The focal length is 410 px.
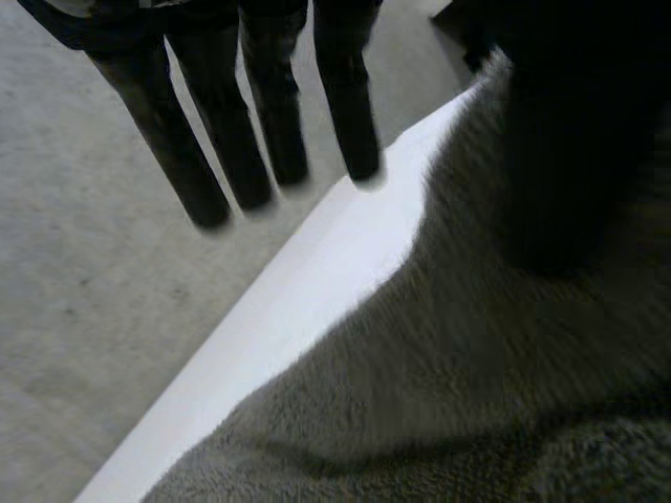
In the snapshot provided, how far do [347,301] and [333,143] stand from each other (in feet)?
2.134

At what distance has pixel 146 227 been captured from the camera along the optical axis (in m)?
0.586

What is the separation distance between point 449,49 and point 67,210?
1.481m

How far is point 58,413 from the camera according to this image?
45.7 centimetres

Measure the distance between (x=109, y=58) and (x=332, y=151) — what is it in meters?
0.830

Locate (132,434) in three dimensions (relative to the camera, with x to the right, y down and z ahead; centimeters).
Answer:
(-23.9, 21.1, 47.9)

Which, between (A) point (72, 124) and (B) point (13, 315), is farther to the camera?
(A) point (72, 124)

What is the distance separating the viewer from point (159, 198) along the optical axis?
0.612m

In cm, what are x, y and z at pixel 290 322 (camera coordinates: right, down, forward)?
(-4.3, 6.4, 39.1)

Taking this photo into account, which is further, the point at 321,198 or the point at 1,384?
the point at 321,198

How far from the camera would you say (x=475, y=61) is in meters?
1.670

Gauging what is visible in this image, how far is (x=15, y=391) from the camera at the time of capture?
43.9 centimetres

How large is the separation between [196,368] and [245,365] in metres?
0.150

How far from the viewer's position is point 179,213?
0.627 metres

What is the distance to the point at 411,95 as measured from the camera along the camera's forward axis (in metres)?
1.243

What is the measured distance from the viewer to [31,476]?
42.8cm
